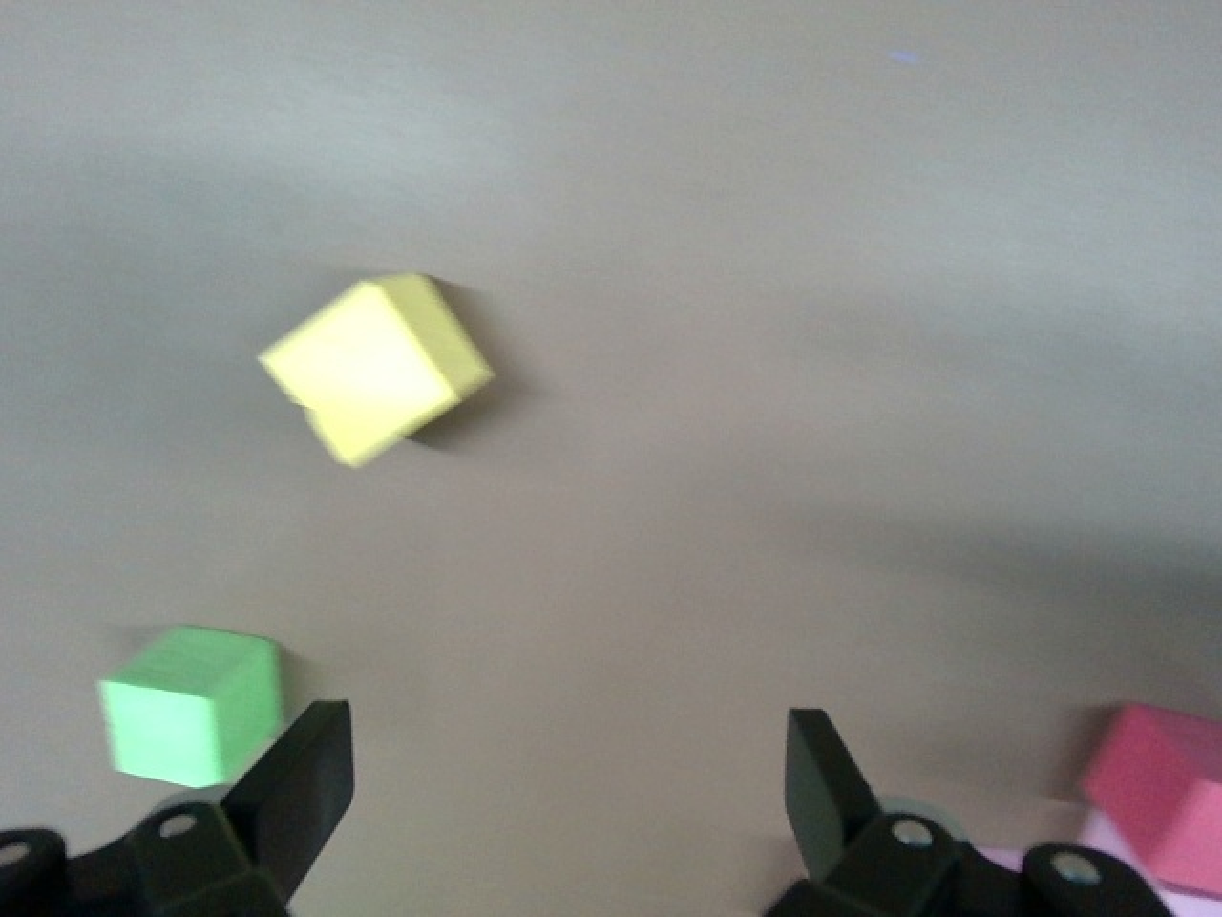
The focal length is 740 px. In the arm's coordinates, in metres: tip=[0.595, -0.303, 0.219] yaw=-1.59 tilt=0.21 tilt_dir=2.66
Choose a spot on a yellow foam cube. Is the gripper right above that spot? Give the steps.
Yellow foam cube: at (384, 362)
Going straight down, the gripper lands at: (637, 469)
Gap right in the image ≈ -0.103 m
Gap up in the image ≈ 0.064 m
Image right, in the arm's axes = (cos(yaw), sin(yaw)) = (cos(-1.59), sin(-1.59)) = (-0.019, -1.000)
Image up, in the arm's axes = (-sin(yaw), cos(yaw)) = (1.000, -0.019)
Move = gap right × image right + gap up × image up = -0.103 × (-0.019, -1.000) + 0.064 × (1.000, -0.019) = (0.066, 0.102) m
New position = tip + move = (0.595, -0.303) + (0.066, 0.102) = (0.661, -0.201) m
Distance to move = √(0.066² + 0.102²) = 0.121 m
Lined up (within 0.02 m)? 0.121 ≥ 0.02, so no
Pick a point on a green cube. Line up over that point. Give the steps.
Green cube: at (193, 705)
Going straight down, the gripper lands at: (637, 469)
Gap right in the image ≈ -0.229 m
Gap up in the image ≈ -0.113 m
Image right, in the arm's axes = (cos(yaw), sin(yaw)) = (cos(-1.59), sin(-1.59)) = (-0.019, -1.000)
Image up, in the arm's axes = (-sin(yaw), cos(yaw)) = (1.000, -0.019)
Move = gap right × image right + gap up × image up = -0.229 × (-0.019, -1.000) + (-0.113) × (1.000, -0.019) = (-0.109, 0.231) m
New position = tip + move = (0.595, -0.303) + (-0.109, 0.231) = (0.486, -0.072) m
Distance to move = √((-0.109)² + 0.231²) = 0.255 m
Lined up already (within 0.02 m)? 0.255 ≥ 0.02, so no
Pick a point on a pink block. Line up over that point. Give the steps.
Pink block: at (1156, 772)
Going straight down, the gripper lands at: (637, 469)
Gap right in the image ≈ 0.258 m
Gap up in the image ≈ -0.146 m
Image right, in the arm's axes = (cos(yaw), sin(yaw)) = (cos(-1.59), sin(-1.59)) = (-0.019, -1.000)
Image up, in the arm's axes = (-sin(yaw), cos(yaw)) = (1.000, -0.019)
Move = gap right × image right + gap up × image up = 0.258 × (-0.019, -1.000) + (-0.146) × (1.000, -0.019) = (-0.151, -0.255) m
New position = tip + move = (0.595, -0.303) + (-0.151, -0.255) = (0.444, -0.558) m
Distance to move = √((-0.151)² + (-0.255)²) = 0.296 m
Lined up already (within 0.02 m)? 0.296 ≥ 0.02, so no
